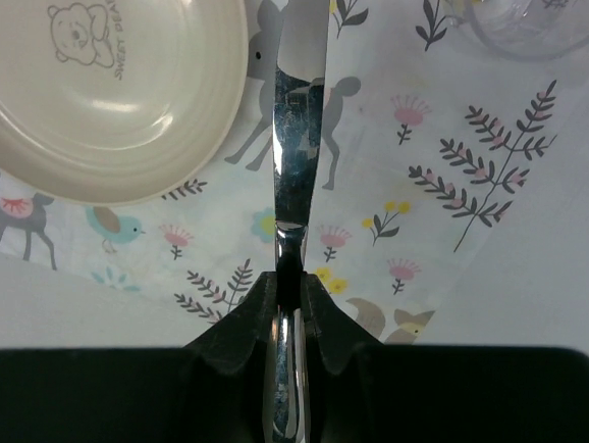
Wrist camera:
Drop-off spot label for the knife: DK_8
Is the placemat at [405, 196] more than 16 inches from where the picture was taken?
No.
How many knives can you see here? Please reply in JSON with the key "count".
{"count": 1}
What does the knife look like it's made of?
Shiny metal
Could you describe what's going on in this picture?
A dark gripper at the bottom of the view is holding a shiny table knife over a pale surface. Below it is a light sheet printed with animals, flowers and leafy sprigs, with a cream-coloured dish at the upper left. Part of a clear, see-through item shows at the top right.
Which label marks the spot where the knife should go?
DK_8
What's the range from the camera to the knife at [301, 135] in inches?
4.6 inches.
